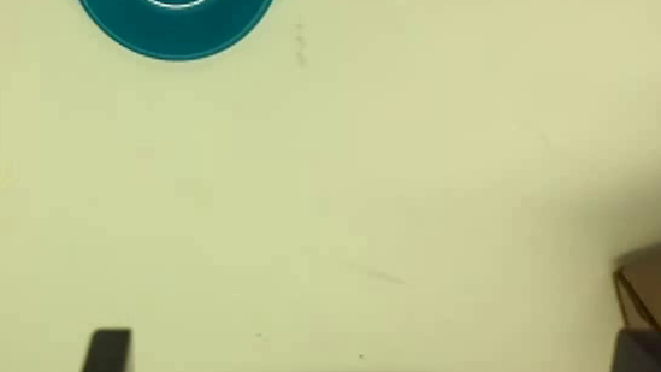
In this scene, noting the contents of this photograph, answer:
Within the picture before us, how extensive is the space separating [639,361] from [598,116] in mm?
325

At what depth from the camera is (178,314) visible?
0.493 metres

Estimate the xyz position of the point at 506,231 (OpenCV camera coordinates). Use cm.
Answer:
(9.1, 2.5, 48.6)

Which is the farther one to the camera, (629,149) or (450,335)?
(450,335)

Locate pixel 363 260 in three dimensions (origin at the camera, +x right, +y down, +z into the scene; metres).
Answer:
(0.017, 0.041, 0.487)

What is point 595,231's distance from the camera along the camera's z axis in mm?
489

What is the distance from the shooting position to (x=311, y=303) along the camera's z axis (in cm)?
49.5

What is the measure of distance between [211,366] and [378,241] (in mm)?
124

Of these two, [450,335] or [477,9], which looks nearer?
[477,9]

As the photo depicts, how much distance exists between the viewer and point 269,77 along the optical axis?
1.454ft

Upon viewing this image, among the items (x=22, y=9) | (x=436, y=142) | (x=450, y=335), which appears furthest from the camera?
(x=450, y=335)

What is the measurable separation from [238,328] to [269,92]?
140mm

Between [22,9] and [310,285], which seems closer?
[22,9]

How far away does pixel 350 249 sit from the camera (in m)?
0.484

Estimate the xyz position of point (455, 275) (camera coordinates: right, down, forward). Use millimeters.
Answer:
(67, 49, 494)

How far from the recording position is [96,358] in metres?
0.137

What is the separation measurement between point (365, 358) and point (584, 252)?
13.1cm

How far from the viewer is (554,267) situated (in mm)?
496

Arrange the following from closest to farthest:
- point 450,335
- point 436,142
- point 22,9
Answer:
point 22,9 → point 436,142 → point 450,335

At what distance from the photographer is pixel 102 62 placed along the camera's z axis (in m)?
0.434

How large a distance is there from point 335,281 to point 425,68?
12.5cm

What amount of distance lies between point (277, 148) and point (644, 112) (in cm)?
18.0

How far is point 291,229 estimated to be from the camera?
0.477 m
